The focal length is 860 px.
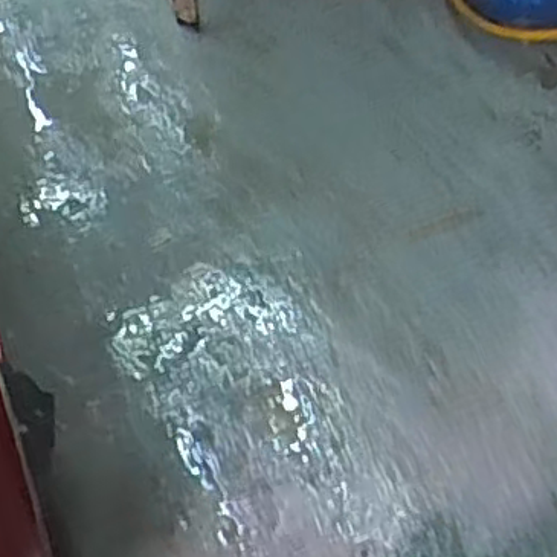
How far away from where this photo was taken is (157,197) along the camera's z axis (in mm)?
1436

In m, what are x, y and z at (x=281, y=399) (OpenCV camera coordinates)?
(0.003, 0.182, 1.353)

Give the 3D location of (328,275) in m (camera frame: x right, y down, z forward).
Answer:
(0.079, -0.007, 1.402)

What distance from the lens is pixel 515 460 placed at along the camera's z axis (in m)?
1.339

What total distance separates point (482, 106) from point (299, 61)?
327 mm

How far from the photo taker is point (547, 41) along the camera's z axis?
150.5cm

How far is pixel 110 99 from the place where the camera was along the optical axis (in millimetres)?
1461

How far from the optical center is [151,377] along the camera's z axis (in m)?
1.366

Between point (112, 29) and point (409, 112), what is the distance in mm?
549

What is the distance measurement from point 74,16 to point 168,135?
0.294 m

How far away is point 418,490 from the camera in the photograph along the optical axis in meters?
1.317

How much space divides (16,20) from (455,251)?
87.4cm

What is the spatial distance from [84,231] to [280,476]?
1.635ft

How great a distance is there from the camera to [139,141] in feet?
4.760

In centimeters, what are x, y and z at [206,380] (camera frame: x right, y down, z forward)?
(-11.3, 15.6, 136.2)

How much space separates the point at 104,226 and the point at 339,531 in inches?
23.43

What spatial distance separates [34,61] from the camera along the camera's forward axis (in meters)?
1.452

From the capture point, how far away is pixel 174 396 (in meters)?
1.354
